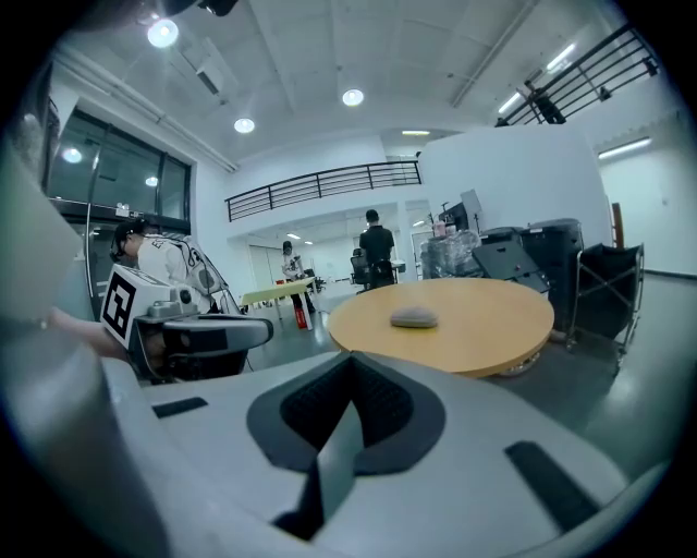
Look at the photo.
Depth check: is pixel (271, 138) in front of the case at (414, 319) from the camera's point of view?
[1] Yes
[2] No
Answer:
2
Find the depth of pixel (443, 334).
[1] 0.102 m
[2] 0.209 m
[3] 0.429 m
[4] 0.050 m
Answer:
3
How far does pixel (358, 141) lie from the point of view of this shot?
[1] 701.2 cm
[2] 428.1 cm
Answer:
2
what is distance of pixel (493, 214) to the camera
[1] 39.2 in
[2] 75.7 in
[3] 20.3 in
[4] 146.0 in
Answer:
2
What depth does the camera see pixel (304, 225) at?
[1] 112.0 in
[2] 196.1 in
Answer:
2
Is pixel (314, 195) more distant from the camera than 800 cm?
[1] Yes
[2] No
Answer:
2
